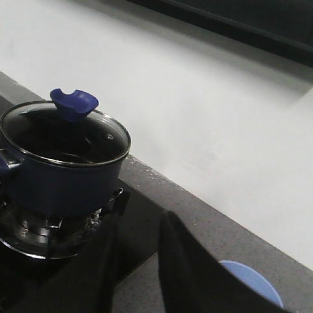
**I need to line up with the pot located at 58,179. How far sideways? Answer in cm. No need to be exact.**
left: 9

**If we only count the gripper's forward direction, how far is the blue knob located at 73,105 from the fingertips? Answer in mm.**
291

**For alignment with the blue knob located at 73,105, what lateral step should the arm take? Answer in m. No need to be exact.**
left: 0.08

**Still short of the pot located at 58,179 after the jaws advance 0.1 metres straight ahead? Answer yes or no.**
yes

